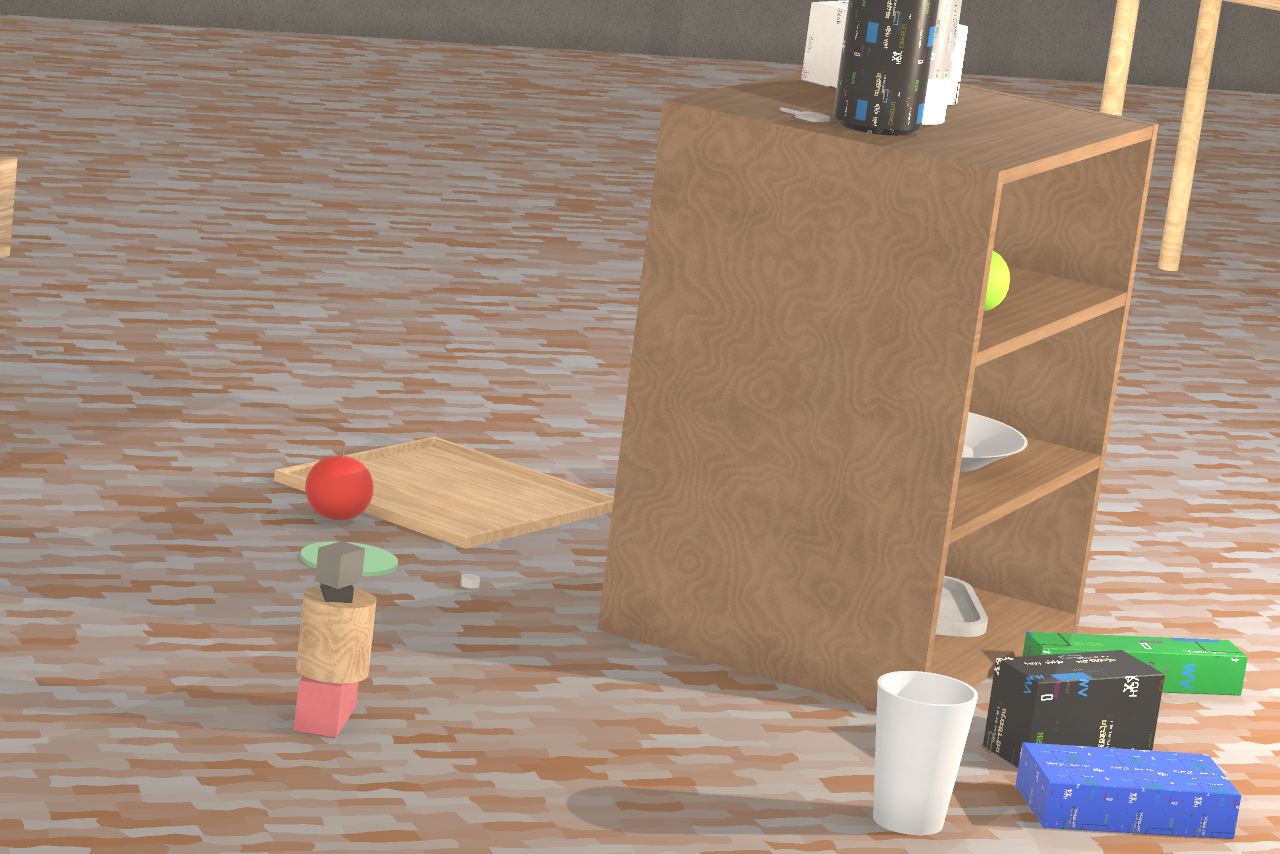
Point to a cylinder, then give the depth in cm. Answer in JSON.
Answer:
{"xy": [336, 637], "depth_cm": 294.2}

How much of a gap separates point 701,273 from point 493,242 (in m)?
1.610

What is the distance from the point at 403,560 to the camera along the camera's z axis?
3.429 meters

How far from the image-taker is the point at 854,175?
3.106 meters

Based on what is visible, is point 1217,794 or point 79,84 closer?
point 1217,794

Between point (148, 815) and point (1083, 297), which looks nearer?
point (148, 815)

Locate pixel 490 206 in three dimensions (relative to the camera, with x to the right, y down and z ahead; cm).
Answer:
(-20.1, -29.6, 499.1)

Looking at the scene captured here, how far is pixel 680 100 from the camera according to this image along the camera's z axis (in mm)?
3187

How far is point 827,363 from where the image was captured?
3.148 metres

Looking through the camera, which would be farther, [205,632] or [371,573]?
[371,573]

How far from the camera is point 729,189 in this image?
3.163 m

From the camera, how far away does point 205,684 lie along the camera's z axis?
304.0 centimetres

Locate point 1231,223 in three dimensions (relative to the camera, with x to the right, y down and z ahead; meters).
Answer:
(0.877, -0.302, 5.516)

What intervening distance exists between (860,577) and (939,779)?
317 mm

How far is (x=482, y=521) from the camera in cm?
356.8

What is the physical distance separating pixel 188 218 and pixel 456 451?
102.9cm

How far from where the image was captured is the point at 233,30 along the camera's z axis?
608.2 cm

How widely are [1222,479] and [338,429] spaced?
979 millimetres

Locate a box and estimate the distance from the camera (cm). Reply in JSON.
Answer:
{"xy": [1127, 791], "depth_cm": 295.6}
